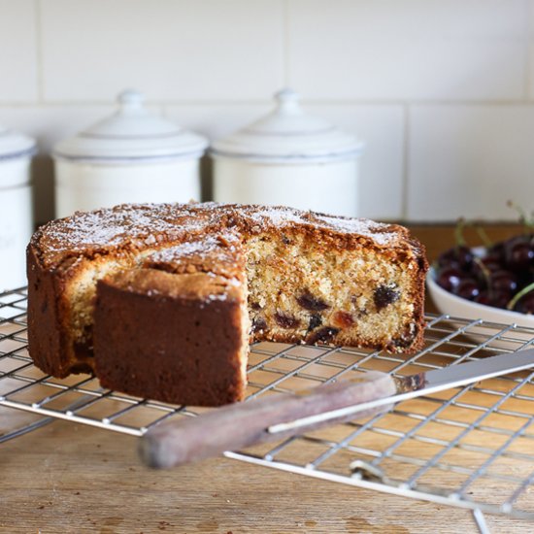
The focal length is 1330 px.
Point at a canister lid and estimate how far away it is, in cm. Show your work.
Position in the image: (131, 136)
Edges: (55, 146), (205, 138)
Apparent size = sqrt((205 - 55)**2 + (146 - 138)**2) = 150 px
True size ~ 10.6 cm
Depth = focal length * true size / apparent size = 1330 * 10.6 / 150 = 94.0 cm
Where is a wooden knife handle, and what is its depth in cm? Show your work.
Position in the image: (257, 419)
Edges: (139, 452), (393, 383)
Apparent size = sqrt((393 - 139)**2 + (452 - 383)**2) = 263 px
True size ~ 11.6 cm
Depth = focal length * true size / apparent size = 1330 * 11.6 / 263 = 58.7 cm
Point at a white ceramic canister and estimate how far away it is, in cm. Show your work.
Position in the image: (127, 160)
Edges: (55, 176), (207, 145)
Apparent size = sqrt((207 - 55)**2 + (176 - 145)**2) = 155 px
True size ~ 11.0 cm
Depth = focal length * true size / apparent size = 1330 * 11.0 / 155 = 94.4 cm
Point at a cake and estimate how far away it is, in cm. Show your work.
Position in the image: (214, 293)
Edges: (30, 305), (423, 279)
Apparent size = sqrt((423 - 30)**2 + (305 - 279)**2) = 394 px
True size ~ 21.1 cm
Depth = focal length * true size / apparent size = 1330 * 21.1 / 394 = 71.2 cm
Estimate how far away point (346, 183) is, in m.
0.980
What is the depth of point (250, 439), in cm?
58.7
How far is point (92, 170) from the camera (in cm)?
94.2
